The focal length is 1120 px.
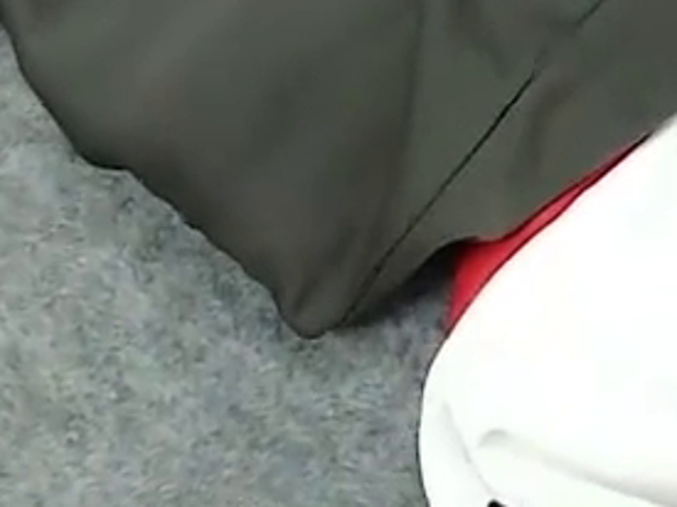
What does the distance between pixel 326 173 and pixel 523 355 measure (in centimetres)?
5.2

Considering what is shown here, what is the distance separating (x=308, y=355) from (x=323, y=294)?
0.077ft

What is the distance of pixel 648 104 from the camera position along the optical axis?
8.51 inches

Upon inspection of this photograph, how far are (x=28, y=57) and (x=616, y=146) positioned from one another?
0.118m

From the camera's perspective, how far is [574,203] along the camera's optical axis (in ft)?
0.716

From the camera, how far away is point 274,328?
0.245m

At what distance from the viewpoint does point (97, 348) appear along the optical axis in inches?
9.86

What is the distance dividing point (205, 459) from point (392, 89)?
0.091 metres

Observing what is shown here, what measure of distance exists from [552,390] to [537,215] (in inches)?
1.53

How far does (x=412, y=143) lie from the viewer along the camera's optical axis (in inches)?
8.52

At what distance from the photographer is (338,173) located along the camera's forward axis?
219 mm

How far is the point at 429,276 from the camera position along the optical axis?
0.242 meters

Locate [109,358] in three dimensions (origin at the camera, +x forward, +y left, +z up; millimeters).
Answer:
(250, 52, -24)

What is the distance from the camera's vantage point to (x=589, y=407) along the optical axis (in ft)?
0.636

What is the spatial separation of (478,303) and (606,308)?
0.025 m

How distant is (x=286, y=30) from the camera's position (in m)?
0.220

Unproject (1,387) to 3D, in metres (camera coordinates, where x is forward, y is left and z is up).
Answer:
(0.253, 0.077, -0.031)

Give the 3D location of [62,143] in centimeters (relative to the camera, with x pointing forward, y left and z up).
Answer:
(25.3, 6.2, 2.4)
